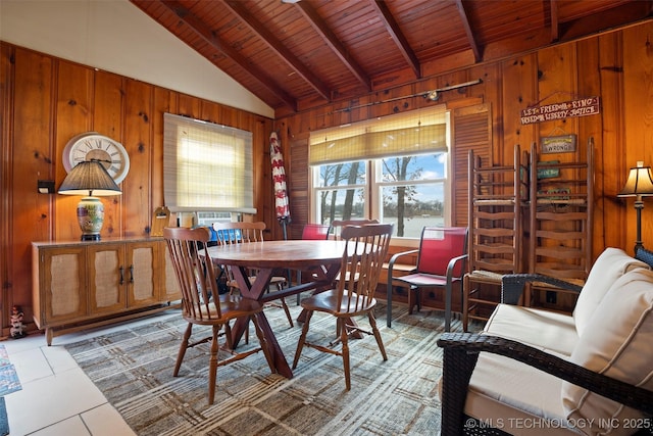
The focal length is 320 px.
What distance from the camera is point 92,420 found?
163cm

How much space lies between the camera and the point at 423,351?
2393 mm

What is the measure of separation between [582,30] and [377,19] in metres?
1.75

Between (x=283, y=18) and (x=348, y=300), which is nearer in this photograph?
(x=348, y=300)

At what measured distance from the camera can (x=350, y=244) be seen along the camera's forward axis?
8.36ft

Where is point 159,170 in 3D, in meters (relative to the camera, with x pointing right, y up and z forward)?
(-1.90, 0.55, 3.68)

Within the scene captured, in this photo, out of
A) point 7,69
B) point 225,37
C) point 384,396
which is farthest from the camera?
point 225,37

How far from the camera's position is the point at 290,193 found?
4.75 meters

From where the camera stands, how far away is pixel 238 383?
77.3 inches

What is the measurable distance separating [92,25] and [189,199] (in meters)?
1.93

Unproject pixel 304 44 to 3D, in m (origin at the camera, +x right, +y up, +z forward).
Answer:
(-0.25, 1.95, 3.63)

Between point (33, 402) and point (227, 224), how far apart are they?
1682 mm

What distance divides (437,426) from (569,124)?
2.71 m

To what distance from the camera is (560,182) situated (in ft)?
9.12

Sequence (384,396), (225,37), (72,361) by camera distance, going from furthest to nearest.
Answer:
(225,37) → (72,361) → (384,396)

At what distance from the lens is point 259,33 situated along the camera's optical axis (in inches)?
134

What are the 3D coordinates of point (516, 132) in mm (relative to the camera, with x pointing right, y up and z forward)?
(1781, 802, 3029)

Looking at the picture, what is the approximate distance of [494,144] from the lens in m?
3.14

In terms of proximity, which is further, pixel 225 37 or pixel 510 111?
pixel 225 37

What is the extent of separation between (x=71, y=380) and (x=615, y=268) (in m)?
2.97

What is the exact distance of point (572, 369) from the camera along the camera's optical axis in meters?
0.85

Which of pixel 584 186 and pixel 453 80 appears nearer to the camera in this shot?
pixel 584 186

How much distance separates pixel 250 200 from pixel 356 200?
1.50m
